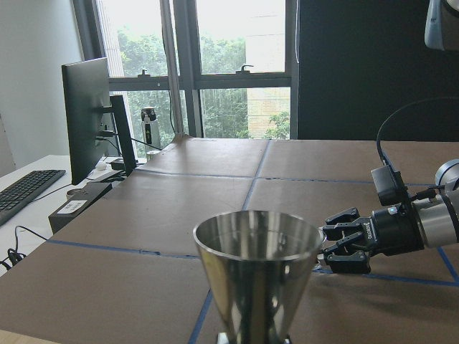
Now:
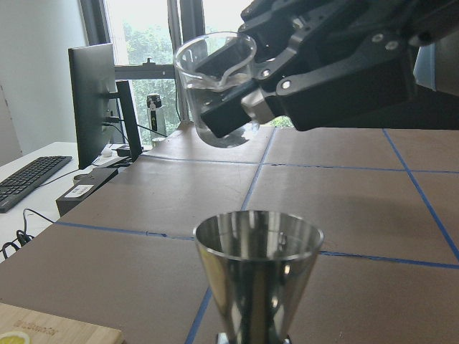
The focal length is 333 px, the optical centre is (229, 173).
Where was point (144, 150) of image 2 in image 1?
[138, 163]
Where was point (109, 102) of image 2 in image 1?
[103, 116]
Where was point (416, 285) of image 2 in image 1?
[411, 304]
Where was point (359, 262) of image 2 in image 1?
[354, 280]
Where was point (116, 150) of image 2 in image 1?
[110, 164]
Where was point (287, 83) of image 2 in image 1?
moved
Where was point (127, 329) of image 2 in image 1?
out of view
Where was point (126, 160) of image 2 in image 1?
[120, 173]
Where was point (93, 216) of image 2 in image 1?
[86, 234]
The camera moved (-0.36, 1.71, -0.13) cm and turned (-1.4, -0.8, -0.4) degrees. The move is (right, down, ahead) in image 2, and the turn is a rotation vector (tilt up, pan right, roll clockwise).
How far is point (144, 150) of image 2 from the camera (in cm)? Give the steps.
Match in image 1: (138, 163)
Lens distortion: small
With the camera's turn undone = (138, 163) rotated by (1.4, 0.8, 0.4) degrees = (143, 154)
Parallax in y = 154 - 150 = 4 px, too small to triangulate
Depth by eye: about 125.2 cm
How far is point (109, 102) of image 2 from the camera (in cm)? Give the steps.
Match in image 1: (103, 116)
Lens distortion: small
With the camera's turn undone = (103, 116) rotated by (1.4, 0.8, 0.4) degrees = (108, 107)
Parallax in y = 107 - 102 = 5 px, too small to triangulate
Depth by eye: about 113.4 cm
